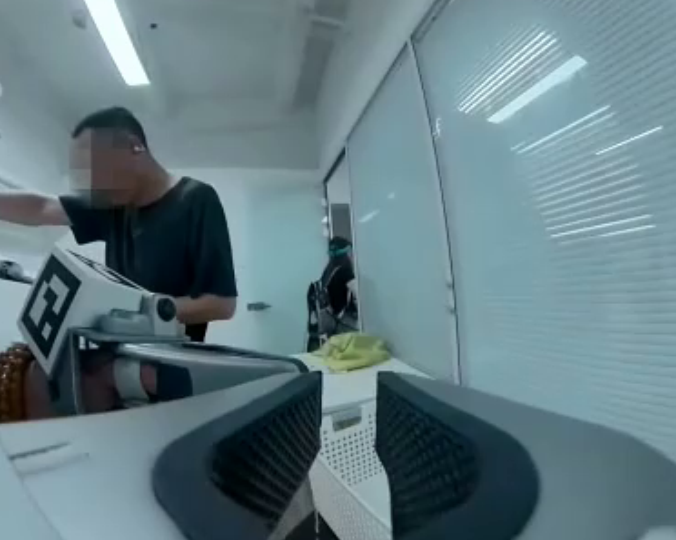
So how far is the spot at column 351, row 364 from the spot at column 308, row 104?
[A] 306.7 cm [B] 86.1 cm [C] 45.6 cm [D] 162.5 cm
A
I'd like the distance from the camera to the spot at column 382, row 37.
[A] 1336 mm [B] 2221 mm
A
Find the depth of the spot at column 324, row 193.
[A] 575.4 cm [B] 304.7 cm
B
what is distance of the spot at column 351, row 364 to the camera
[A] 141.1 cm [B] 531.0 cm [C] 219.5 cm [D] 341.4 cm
A
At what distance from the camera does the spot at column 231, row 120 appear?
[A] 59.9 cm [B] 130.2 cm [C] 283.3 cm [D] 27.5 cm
C
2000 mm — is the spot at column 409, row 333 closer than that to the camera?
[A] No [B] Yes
B
